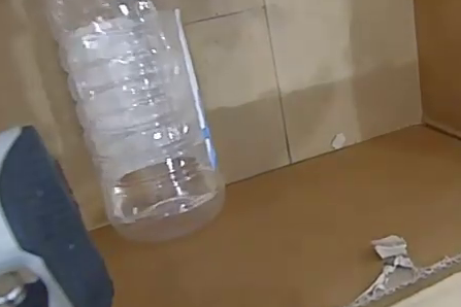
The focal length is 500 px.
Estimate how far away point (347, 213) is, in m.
0.28
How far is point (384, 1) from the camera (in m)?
0.35
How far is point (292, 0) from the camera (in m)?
0.33
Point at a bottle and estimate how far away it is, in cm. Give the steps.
Pixel: (117, 27)
Opposite edges: (67, 75), (185, 39)
Size in pixels = sqrt((185 - 67)^2 + (75 - 39)^2) = 123 px
True size ≈ 6.2 cm
Depth = focal length * true size / size in pixels = 500 * 6.2 / 123 = 25.2 cm
